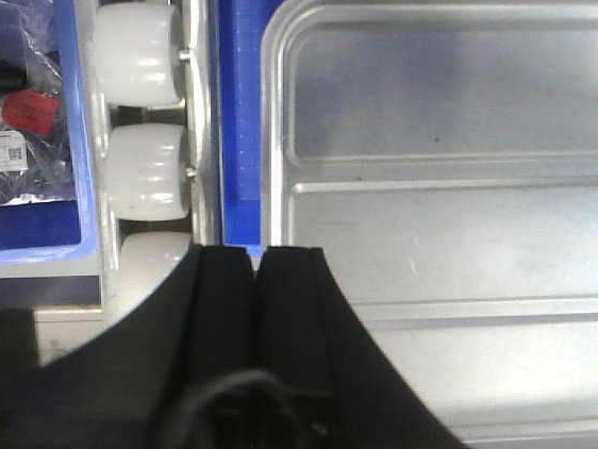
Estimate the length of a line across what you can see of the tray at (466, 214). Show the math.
True span: about 11.1 cm
Endpoints: (263, 214), (591, 214)
Apparent span = 591 - 263 = 328 px
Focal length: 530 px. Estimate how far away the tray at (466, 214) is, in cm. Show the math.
Depth = focal length * true span / apparent span = 530 * 11.1 / 328 = 17.9 cm
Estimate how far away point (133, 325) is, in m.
0.08
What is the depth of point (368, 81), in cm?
16.2
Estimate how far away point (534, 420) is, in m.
0.20
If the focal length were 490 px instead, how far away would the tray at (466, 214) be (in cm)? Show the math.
Depth = focal length * true span / apparent span = 490 * 11.1 / 328 = 16.6 cm
